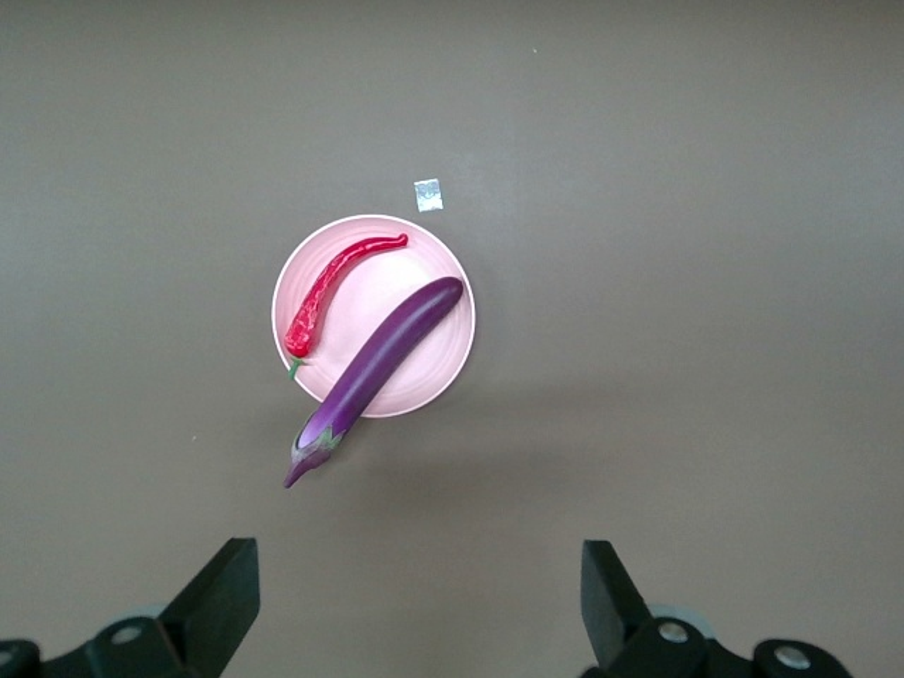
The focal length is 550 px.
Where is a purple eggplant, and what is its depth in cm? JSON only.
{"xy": [418, 314], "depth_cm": 51.0}
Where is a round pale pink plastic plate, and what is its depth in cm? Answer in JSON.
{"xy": [384, 278], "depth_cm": 54.4}
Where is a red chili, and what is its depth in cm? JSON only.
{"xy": [302, 335], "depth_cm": 52.3}
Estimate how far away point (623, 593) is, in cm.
11.8
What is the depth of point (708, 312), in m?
0.56
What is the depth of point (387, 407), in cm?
54.4
